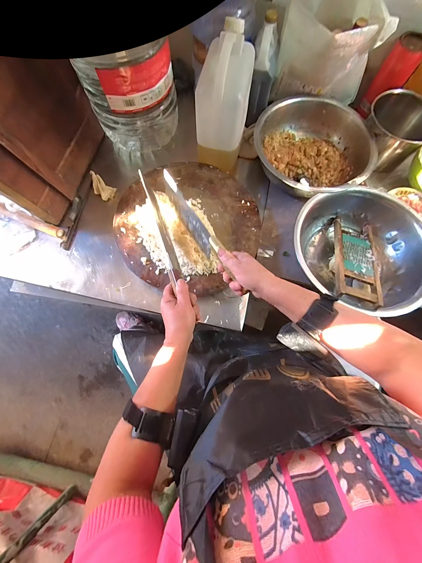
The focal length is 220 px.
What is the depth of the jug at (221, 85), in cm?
57.4
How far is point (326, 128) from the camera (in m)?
0.62
